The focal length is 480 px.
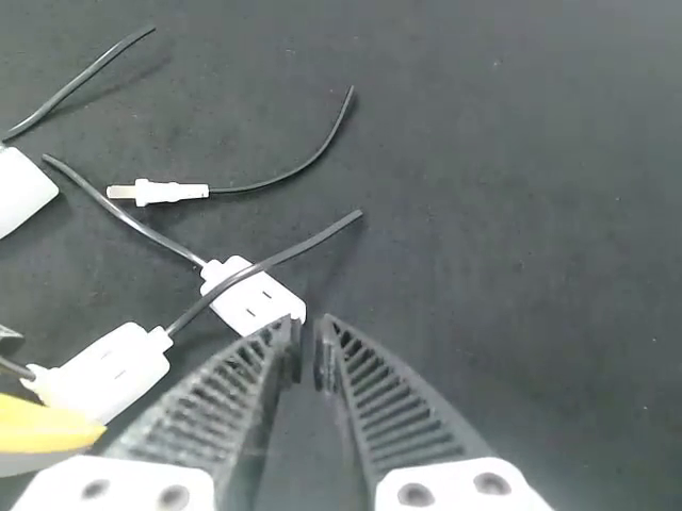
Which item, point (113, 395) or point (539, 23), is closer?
point (113, 395)

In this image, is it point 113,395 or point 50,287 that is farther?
point 50,287

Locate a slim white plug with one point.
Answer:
(160, 192)

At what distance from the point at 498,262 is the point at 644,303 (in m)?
0.080

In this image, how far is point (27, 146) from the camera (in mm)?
286

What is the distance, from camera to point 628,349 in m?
0.251

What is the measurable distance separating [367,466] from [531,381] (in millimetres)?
188

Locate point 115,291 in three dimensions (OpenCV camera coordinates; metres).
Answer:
(-0.114, 0.022, 0.253)

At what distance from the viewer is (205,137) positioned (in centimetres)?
29.3

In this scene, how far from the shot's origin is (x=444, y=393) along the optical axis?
23.9 centimetres

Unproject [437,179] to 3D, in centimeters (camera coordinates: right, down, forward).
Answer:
(6.1, -4.1, 28.7)

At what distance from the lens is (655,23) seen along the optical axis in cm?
34.2

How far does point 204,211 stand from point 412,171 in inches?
4.88

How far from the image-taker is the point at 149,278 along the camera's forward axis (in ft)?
0.843

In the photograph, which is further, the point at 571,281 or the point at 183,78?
the point at 183,78

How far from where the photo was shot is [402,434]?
0.287 feet

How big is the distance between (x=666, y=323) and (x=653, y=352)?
19mm

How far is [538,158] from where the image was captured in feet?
0.968
